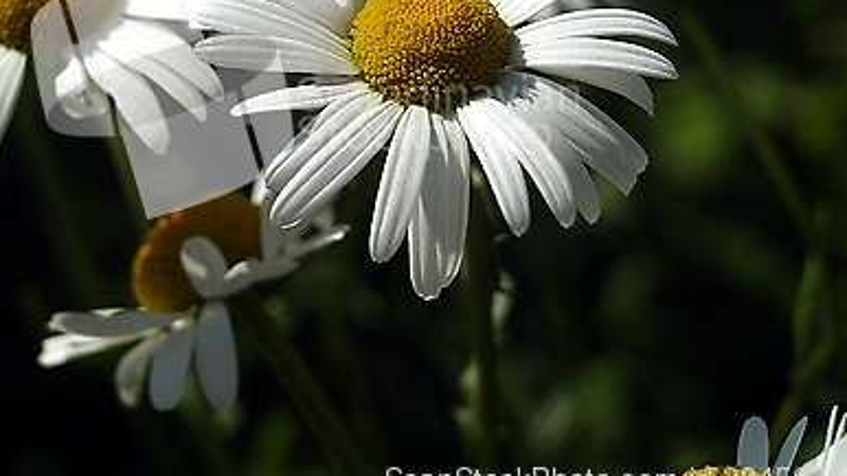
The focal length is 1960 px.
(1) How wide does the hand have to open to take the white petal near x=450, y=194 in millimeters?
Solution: 5 millimeters
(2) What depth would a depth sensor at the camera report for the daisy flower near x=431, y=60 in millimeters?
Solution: 202 millimeters
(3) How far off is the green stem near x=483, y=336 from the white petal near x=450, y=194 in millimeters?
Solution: 21 millimeters
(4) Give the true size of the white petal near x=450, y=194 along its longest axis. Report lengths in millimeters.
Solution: 16 millimeters
